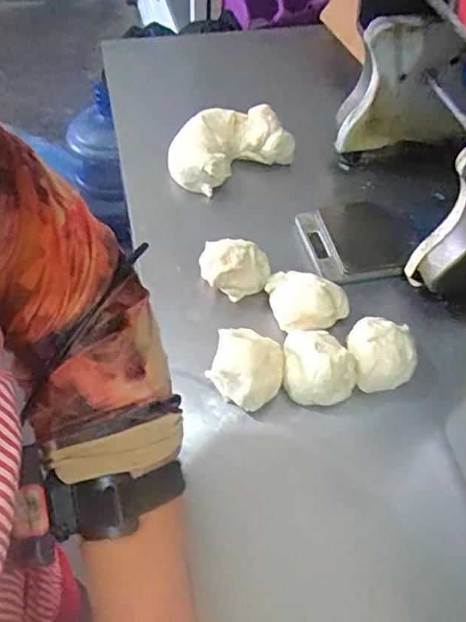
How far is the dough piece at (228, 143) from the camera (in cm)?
72.8
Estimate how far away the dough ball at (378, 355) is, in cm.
54.5
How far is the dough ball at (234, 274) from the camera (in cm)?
60.4
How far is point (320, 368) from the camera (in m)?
0.510
